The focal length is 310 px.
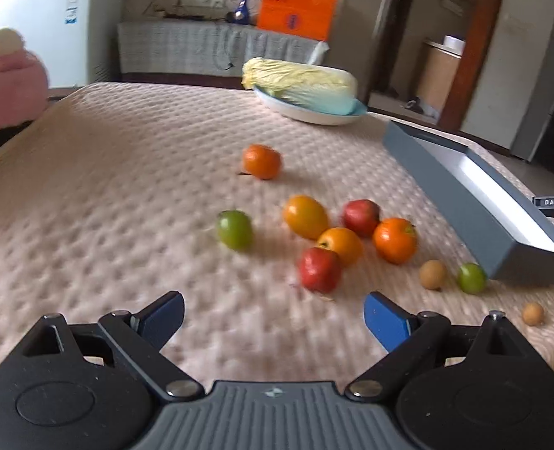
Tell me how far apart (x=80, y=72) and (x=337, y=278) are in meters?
1.817

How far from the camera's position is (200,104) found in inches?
18.54

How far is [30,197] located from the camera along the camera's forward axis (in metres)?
0.227

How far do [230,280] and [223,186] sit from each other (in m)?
0.117

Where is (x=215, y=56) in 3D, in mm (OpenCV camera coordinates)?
(-348, -966, 1574)

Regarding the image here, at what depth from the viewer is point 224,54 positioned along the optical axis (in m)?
1.573

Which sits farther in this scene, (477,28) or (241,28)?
(477,28)

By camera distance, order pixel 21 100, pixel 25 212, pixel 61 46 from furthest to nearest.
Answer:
pixel 61 46 → pixel 21 100 → pixel 25 212

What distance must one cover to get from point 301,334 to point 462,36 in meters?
4.243

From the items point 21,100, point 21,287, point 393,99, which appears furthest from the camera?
point 393,99

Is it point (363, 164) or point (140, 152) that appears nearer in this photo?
point (140, 152)

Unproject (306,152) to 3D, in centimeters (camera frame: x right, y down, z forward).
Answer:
(3.8, -9.3, 39.3)

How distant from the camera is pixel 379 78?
3.227 meters

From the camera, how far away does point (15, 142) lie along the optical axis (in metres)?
0.287

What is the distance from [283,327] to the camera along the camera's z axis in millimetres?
187

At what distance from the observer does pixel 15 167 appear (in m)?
0.256

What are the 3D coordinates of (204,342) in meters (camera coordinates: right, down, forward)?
(-0.041, 0.067, 0.167)

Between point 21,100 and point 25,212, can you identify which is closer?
point 25,212

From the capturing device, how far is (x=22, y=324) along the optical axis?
13.6 centimetres

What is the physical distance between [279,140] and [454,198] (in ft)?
0.768

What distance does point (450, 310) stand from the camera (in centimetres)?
22.0

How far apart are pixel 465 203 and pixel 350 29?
2.101 m

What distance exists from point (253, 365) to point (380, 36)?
93.71 inches
